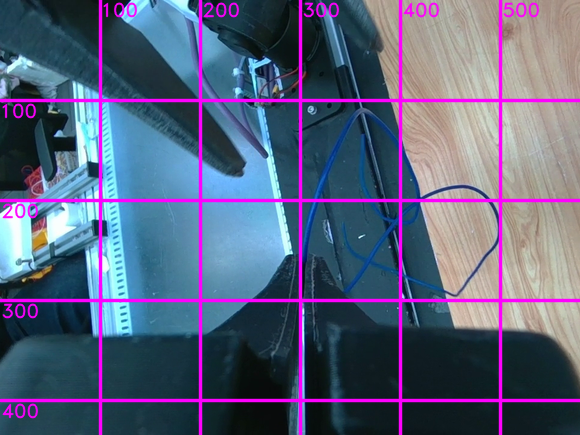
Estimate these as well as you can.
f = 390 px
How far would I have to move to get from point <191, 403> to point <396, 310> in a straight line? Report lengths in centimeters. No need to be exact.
~37 cm

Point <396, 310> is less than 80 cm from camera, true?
Yes

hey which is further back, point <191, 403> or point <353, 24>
Point <353, 24>

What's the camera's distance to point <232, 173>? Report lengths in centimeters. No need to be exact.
~12 cm

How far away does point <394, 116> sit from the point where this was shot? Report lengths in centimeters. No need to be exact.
~40 cm

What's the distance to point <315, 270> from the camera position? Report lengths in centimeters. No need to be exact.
~12 cm

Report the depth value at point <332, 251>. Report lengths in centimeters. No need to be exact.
~42 cm

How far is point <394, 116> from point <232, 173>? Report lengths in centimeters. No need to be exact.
~32 cm

